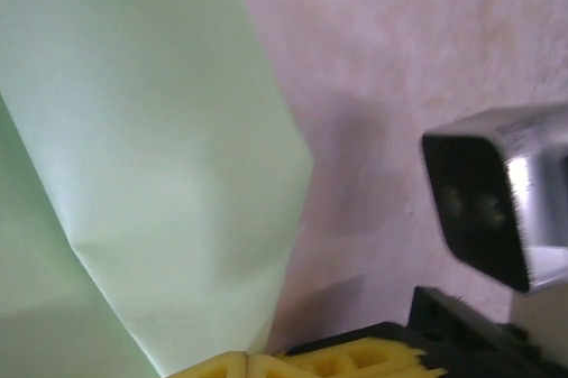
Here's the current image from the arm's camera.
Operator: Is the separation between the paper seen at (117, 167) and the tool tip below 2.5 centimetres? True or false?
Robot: False
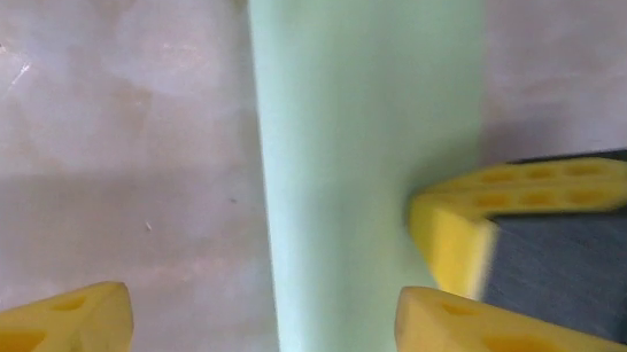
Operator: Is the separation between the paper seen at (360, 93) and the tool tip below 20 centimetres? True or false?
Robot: True
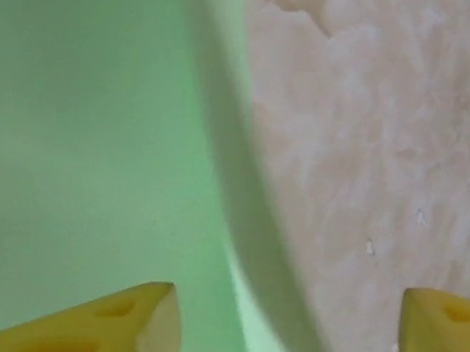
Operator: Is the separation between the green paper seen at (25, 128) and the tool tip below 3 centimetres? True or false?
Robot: False
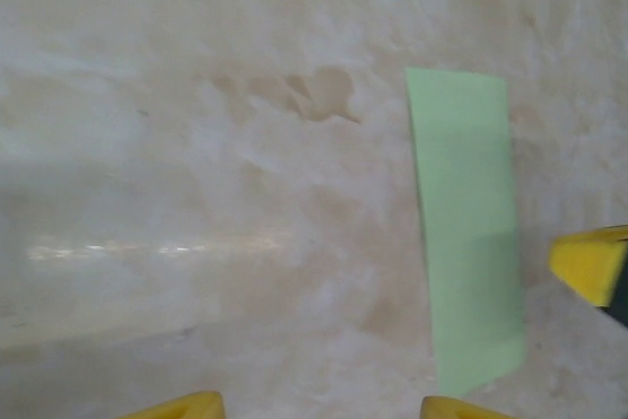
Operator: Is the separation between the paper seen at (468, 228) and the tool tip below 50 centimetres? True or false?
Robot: True
